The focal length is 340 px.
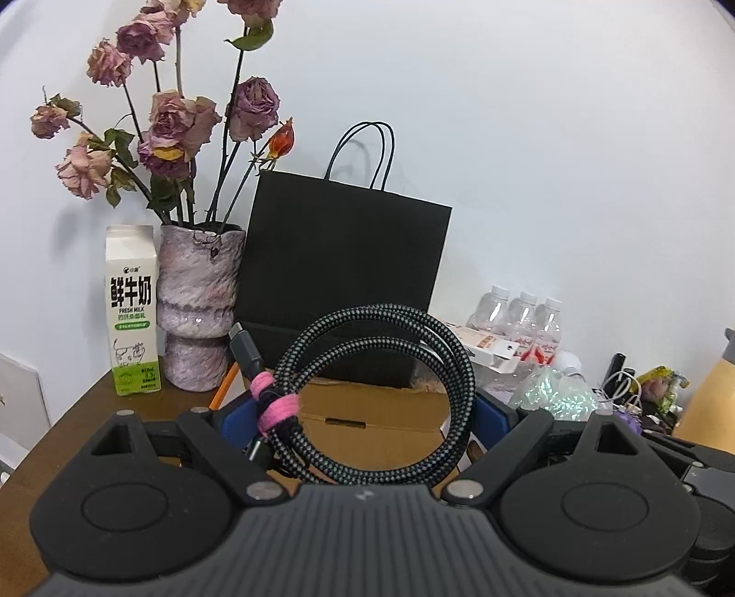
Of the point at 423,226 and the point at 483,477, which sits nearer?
the point at 483,477

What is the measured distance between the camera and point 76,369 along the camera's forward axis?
21.30 inches

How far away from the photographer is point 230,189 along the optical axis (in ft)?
1.60

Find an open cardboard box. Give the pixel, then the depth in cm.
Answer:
[372,413], 47.8 cm

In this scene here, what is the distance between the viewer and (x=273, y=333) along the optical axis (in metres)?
0.45

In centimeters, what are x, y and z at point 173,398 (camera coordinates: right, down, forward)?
(-27.7, 13.4, 42.7)

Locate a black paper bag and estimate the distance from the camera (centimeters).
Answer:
(340,271), 43.6 centimeters

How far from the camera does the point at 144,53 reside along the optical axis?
22.0cm

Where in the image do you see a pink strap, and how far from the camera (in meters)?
[276,407], 0.121 meters

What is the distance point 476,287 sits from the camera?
0.58m

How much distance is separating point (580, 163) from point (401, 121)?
1.187ft

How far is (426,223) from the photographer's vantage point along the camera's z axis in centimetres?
42.1

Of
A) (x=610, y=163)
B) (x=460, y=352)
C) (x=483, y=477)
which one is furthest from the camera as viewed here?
(x=610, y=163)

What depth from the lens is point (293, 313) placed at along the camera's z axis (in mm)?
443

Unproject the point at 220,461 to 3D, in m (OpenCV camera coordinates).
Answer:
(-0.033, 0.035, 0.068)

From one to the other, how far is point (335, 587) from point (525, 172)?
63.3 centimetres

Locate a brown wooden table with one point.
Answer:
(60, 441)

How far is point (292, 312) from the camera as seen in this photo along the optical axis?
1.452 ft

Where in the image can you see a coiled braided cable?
(377, 391)

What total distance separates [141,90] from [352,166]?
16.42 inches

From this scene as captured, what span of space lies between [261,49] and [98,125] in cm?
33.3

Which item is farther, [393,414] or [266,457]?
[393,414]

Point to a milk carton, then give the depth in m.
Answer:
[133,312], 0.377 m
